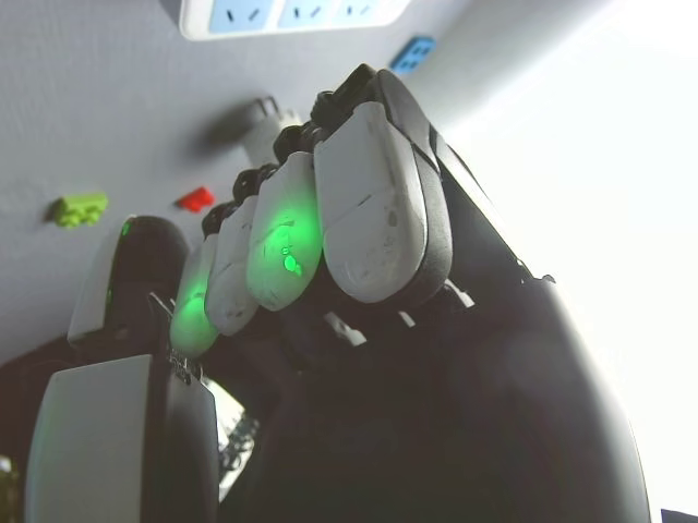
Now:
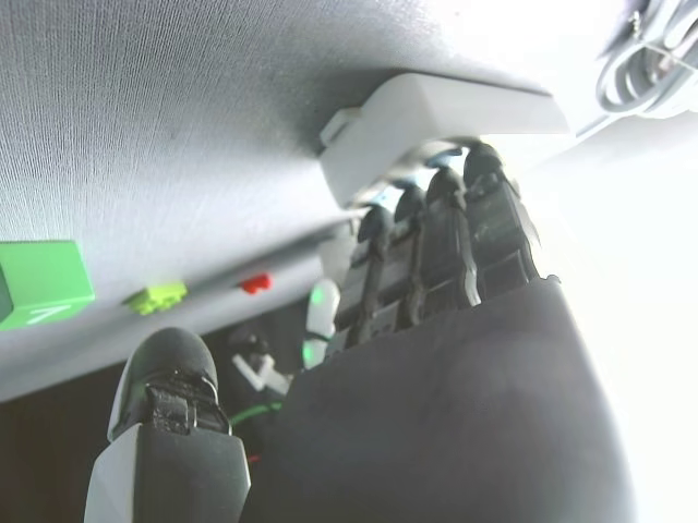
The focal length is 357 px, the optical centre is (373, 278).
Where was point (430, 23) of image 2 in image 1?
out of view
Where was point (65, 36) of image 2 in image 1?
out of view
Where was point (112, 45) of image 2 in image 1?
out of view
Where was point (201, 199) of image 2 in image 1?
[38, 46]
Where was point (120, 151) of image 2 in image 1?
out of view
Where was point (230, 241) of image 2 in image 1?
[120, 123]
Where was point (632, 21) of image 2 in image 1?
out of view
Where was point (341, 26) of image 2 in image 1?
out of view
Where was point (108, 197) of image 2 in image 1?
out of view
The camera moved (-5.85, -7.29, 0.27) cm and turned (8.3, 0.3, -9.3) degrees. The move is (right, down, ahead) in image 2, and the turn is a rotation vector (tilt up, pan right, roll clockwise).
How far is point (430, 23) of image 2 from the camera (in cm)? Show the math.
Match in image 1: out of view, so can't triangulate
Depth ~ 12.1 cm
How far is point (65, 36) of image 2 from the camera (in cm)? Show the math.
Match in image 1: out of view, so can't triangulate
Depth ~ 7.7 cm
